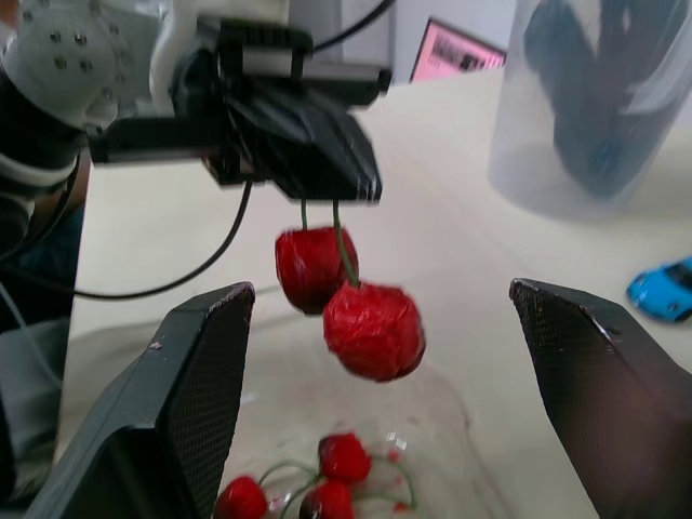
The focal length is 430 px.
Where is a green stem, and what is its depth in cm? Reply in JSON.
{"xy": [289, 464], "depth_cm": 26.5}
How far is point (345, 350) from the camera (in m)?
0.111
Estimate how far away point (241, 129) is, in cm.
13.4
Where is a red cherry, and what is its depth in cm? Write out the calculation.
Location: (310, 270)
Edges: (279, 279), (342, 262)
Apparent size = √((342 - 279)² + (279 - 262)²) = 65 px
True size ≈ 2.1 cm
Distance from the camera = focal length × true size / apparent size = 430 × 2.1 / 65 = 13.9 cm
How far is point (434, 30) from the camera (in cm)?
99.5
